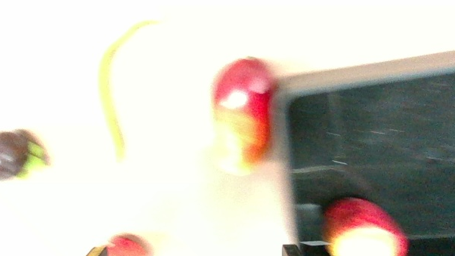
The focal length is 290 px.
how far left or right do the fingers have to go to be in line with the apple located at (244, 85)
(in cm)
right: 3.6 cm

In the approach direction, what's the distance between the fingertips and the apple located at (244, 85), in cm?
around 10.5 cm

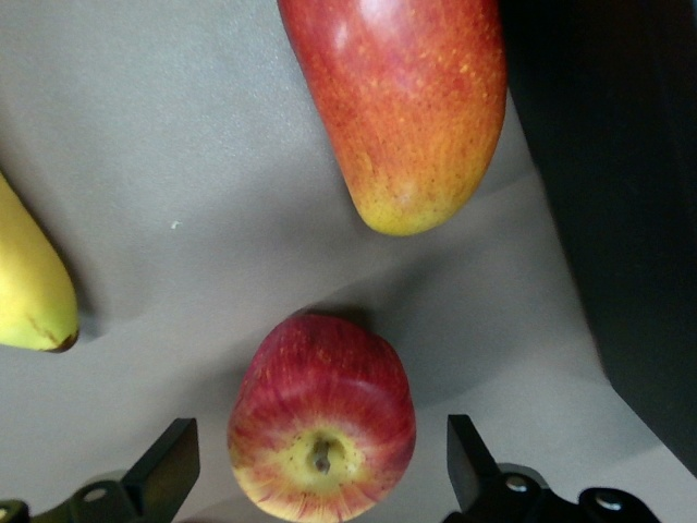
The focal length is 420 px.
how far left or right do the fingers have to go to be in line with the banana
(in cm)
left: 10.7 cm

